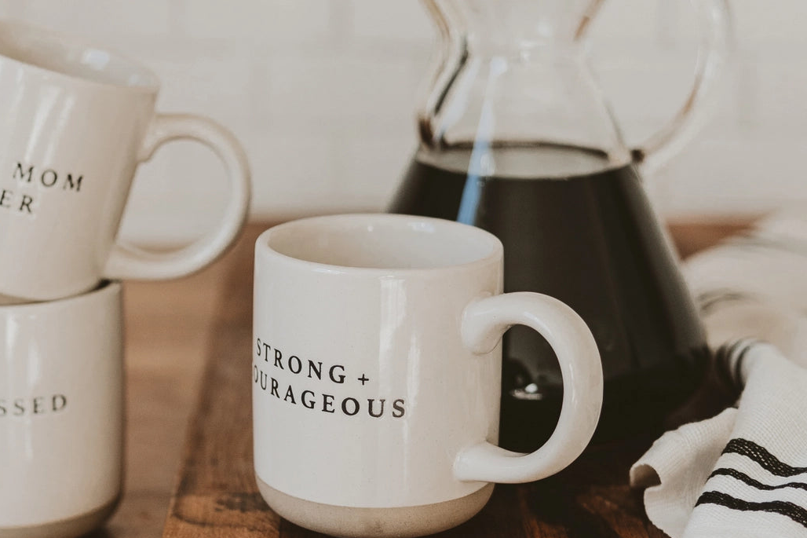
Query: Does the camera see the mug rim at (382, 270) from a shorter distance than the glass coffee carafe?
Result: yes
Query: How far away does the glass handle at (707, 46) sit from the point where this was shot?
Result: roughly 73.9cm
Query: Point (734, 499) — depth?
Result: roughly 61.8cm
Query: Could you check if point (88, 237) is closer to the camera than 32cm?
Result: no
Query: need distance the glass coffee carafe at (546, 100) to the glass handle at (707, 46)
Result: roughly 6.6cm
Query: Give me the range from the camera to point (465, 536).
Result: roughly 65.1cm
